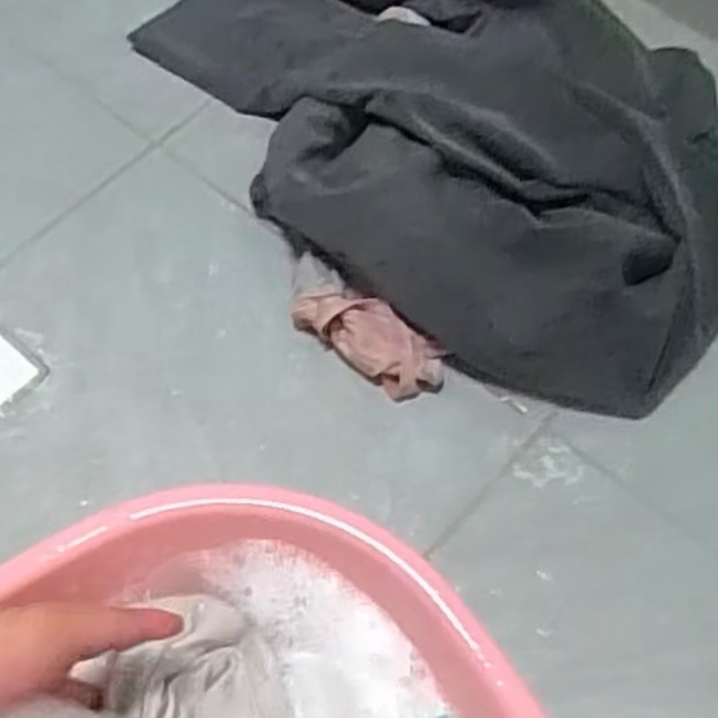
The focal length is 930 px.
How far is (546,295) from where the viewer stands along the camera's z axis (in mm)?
618

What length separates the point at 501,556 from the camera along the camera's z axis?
0.597 m

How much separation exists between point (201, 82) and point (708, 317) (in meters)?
0.473

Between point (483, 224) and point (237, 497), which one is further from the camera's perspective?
point (483, 224)

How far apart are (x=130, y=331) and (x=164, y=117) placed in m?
0.221

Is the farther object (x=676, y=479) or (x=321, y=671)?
(x=676, y=479)

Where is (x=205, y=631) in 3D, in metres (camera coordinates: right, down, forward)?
(-0.082, 0.145, 0.486)

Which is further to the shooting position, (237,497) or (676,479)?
(676,479)

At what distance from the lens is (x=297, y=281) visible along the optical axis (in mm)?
702

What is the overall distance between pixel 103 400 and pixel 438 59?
38.1 cm

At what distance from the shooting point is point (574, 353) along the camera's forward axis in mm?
609

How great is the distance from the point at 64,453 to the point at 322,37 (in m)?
0.426

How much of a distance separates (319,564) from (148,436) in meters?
0.209

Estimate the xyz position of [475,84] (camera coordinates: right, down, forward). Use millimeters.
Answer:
(92, -218, 745)

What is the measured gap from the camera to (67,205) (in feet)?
2.511

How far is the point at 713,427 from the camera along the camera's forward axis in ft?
2.114

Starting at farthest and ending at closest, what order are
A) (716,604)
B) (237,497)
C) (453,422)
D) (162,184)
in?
(162,184) > (453,422) > (716,604) > (237,497)

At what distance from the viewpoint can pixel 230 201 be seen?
759 mm

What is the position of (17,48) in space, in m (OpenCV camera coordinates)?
(-0.311, -0.282, 0.838)

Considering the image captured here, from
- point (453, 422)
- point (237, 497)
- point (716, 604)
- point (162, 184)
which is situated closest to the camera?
point (237, 497)

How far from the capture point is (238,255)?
2.401 ft

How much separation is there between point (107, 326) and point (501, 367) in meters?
0.296

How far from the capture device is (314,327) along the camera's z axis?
0.672 metres
